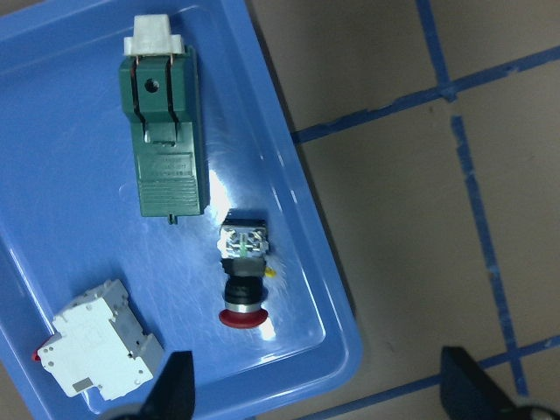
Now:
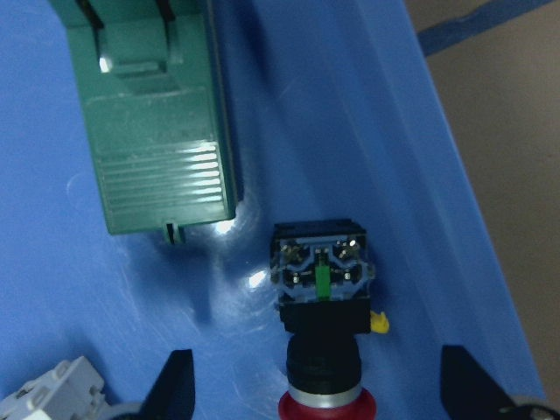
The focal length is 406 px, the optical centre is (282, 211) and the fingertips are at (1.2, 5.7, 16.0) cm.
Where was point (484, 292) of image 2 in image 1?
[320, 261]
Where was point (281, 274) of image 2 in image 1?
[223, 244]
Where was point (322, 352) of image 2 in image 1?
[241, 284]
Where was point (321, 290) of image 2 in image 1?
[242, 253]
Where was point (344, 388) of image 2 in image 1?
[253, 302]
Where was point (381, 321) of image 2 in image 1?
[270, 271]
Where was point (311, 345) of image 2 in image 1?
[236, 280]
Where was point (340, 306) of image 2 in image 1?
[251, 262]
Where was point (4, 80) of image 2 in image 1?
[93, 132]
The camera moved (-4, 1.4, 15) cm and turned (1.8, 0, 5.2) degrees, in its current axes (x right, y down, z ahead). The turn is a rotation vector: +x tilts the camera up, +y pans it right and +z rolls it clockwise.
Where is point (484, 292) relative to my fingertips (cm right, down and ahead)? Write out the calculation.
Same point in image 1: (320, 261)
Lens distortion: small
Without the rotation = (320, 261) rotated by (-1.8, 0, -5.2) degrees = (325, 270)
Shift in x = 325 − 484 = -159 px
Pixels from centre = 325 − 282 = 43 px
Depth = (focal length × move right − pixels from centre × move ahead) / shift = (406 × (-4) − 43 × 15) / (-159) = (-1624 − 645) / (-159) = -2269 / (-159) = 14.3 cm
Right of the camera = (x − centre x) × depth / focal length = (484 − 282) × 14.3 / 406 = 7.1 cm
Down from the camera = (y − centre y) × depth / focal length = (292 − 211) × 14.3 / 406 = 2.9 cm
Offset = (right, down, depth) − fingertips = (7.1, 2.9, 14.3) − (1.2, 5.7, 16.0) = (5.9, -2.8, -1.7) cm
Between the fingers? no
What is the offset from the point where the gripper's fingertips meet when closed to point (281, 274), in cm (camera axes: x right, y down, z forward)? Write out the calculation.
Same point in image 1: (223, 244)
Lens distortion: small
Without the rotation = (223, 244) rotated by (-1.8, 0, -5.2) degrees = (227, 262)
Shift in x = 227 − 281 = -54 px
Pixels from centre = 227 − 282 = -55 px
Depth = (focal length × move right − pixels from centre × move ahead) / shift = (406 × (-4) − (-55) × 15) / (-54) = (-1624 − (-825)) / (-54) = -799 / (-54) = 14.8 cm
Right of the camera = (x − centre x) × depth / focal length = (281 − 282) × 14.8 / 406 = 0.0 cm
Down from the camera = (y − centre y) × depth / focal length = (274 − 211) × 14.8 / 406 = 2.3 cm
Offset = (right, down, depth) − fingertips = (0.0, 2.3, 14.8) − (1.2, 5.7, 16.0) = (-1.2, -3.4, -1.2) cm
Between the fingers? no
